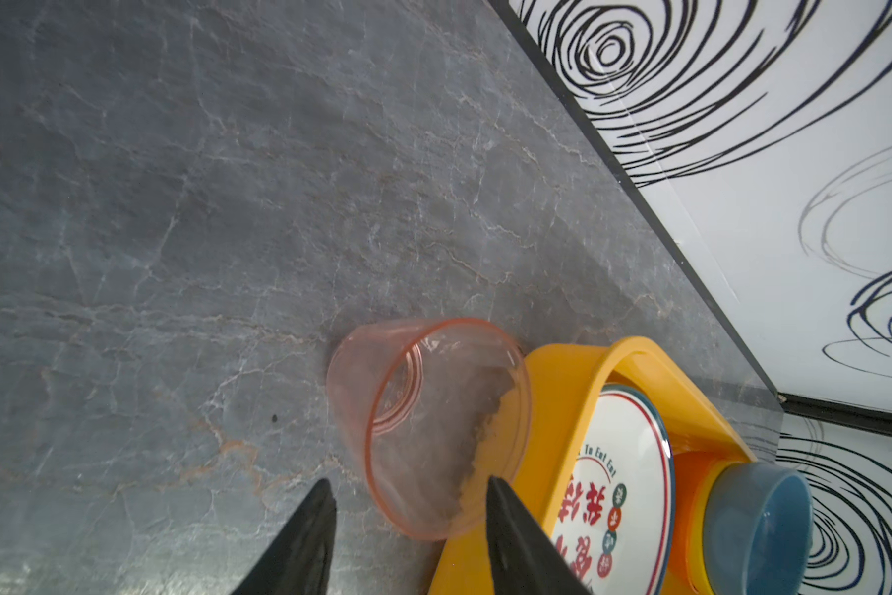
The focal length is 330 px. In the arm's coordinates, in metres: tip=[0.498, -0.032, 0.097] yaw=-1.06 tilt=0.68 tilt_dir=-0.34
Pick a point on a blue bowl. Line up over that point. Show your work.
Blue bowl: at (758, 515)
Spot straight below the gripper: (317, 403)
Error right in the image: about 0.283 m
Error up in the image: about -0.098 m
Image right, in the arm's axes = (cos(yaw), sin(yaw)) = (cos(-1.06), sin(-1.06)) = (0.489, -0.872)
Image up, in the arm's axes = (-sin(yaw), cos(yaw)) = (0.872, 0.489)
Move = error right * image right + error up * image up = 0.283 * (0.489, -0.872) + (-0.098) * (0.872, 0.489) = (0.053, -0.295) m
New position = tip + move = (0.498, -0.032) + (0.053, -0.295) = (0.551, -0.327) m
Distance to move = sqrt(0.053^2 + (-0.295)^2) = 0.300 m
Already lined up (within 0.02 m)? 0.300 >= 0.02, so no
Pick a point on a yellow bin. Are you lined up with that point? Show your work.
Yellow bin: at (569, 370)
Spot straight below the gripper: (317, 403)
Error right in the image: about 0.129 m
Error up in the image: about 0.009 m
Image right, in the arm's axes = (cos(yaw), sin(yaw)) = (cos(-1.06), sin(-1.06)) = (0.489, -0.872)
Image up, in the arm's axes = (-sin(yaw), cos(yaw)) = (0.872, 0.489)
Move = error right * image right + error up * image up = 0.129 * (0.489, -0.872) + 0.009 * (0.872, 0.489) = (0.071, -0.108) m
New position = tip + move = (0.498, -0.032) + (0.071, -0.108) = (0.569, -0.140) m
Distance to move = sqrt(0.071^2 + (-0.108)^2) = 0.129 m
Lined up (within 0.02 m)? 0.129 >= 0.02, so no
